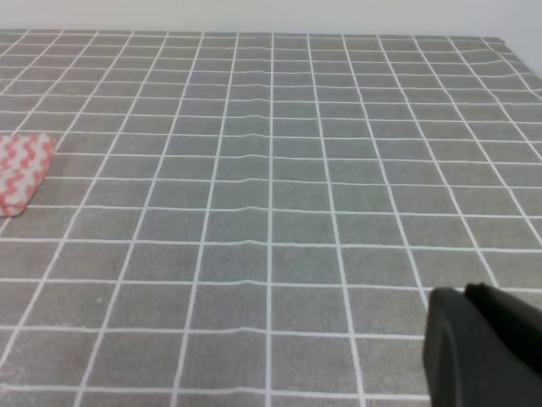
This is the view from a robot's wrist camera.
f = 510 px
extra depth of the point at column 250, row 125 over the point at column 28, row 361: 0.237 m
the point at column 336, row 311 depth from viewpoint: 0.323 m
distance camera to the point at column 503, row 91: 0.604 m
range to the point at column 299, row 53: 0.696 m
